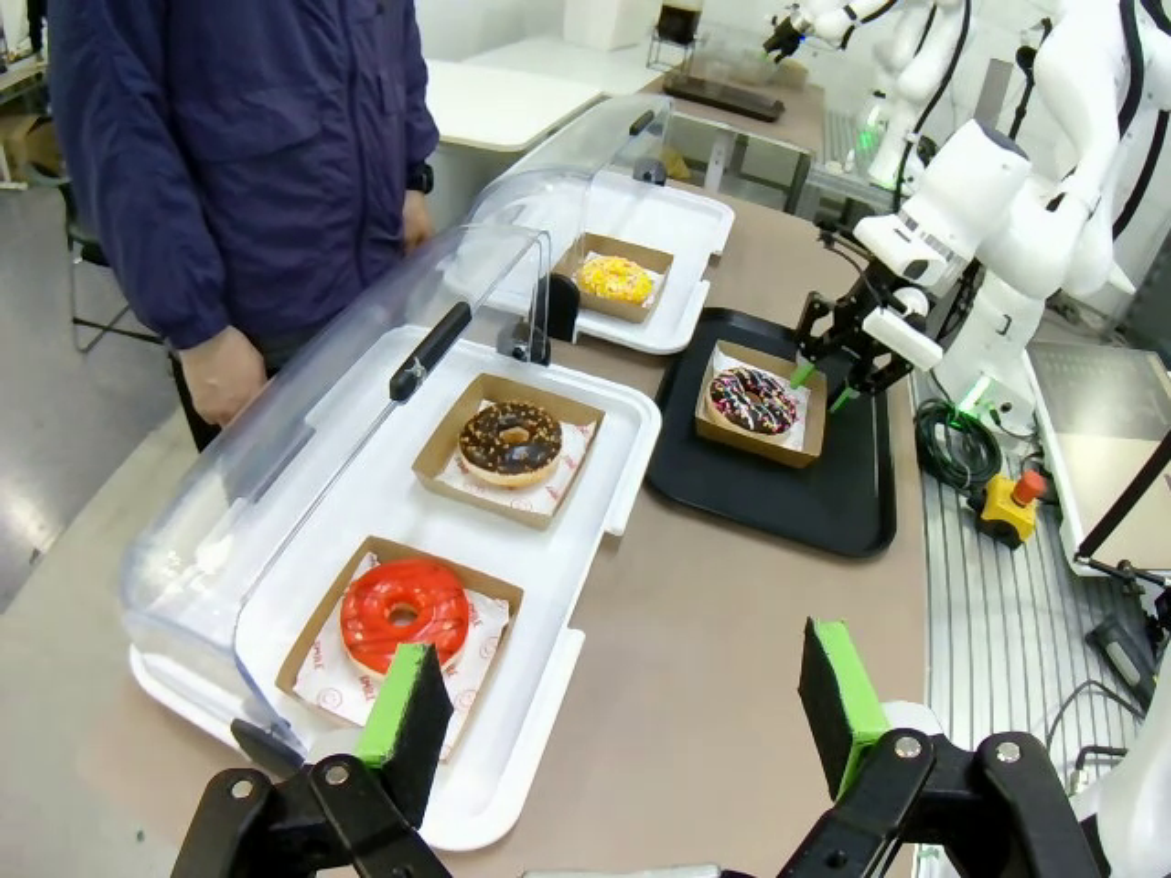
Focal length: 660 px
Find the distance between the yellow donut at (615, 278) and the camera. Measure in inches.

The yellow donut at (615, 278) has a depth from the camera of 30.8 in.

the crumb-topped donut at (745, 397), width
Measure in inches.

The true width of the crumb-topped donut at (745, 397) is 3.8 in.

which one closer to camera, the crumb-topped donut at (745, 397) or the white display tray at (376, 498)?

From the camera's viewpoint, the closer of the crumb-topped donut at (745, 397) and the white display tray at (376, 498) is the white display tray.

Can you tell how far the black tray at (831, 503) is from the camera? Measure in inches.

The distance from the camera to the black tray at (831, 503) comes out to 24.8 in.

